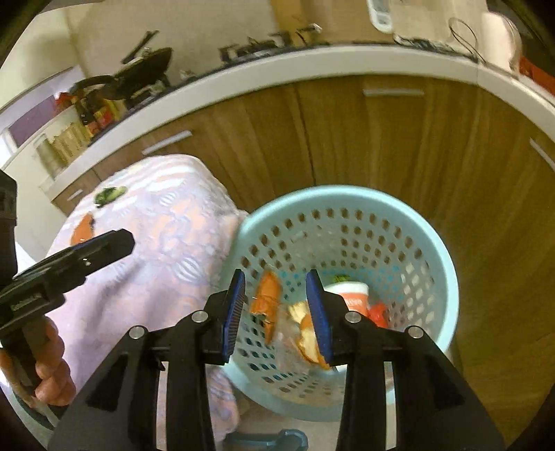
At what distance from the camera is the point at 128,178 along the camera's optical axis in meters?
0.359

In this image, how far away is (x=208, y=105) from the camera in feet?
1.181

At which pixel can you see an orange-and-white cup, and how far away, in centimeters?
(354,295), 32.9 centimeters

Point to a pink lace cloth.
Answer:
[167, 236]

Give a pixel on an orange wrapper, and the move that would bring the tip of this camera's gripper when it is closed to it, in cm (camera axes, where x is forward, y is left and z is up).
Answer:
(269,298), offset (13.3, 1.1, -5.7)

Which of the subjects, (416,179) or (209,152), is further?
(416,179)

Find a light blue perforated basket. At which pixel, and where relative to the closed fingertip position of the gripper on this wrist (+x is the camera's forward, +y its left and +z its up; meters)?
(434,250), offset (0.057, -0.170, 0.010)

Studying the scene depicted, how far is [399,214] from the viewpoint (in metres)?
0.233

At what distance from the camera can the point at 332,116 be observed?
0.383 m

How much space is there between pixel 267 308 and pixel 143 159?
45.8 centimetres

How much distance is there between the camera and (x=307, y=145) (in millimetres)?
440

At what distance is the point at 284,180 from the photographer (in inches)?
20.12

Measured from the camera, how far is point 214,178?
1.173 feet

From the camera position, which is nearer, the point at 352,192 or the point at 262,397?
the point at 262,397

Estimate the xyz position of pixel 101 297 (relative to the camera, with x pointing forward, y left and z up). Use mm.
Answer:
(182, 211, -87)

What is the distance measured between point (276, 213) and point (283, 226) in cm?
2.6

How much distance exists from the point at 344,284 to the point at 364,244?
8.2 centimetres

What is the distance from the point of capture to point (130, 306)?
0.549 feet

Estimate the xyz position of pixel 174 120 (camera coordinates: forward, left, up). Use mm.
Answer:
(376, 217, 224)

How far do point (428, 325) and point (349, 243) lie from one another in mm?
186
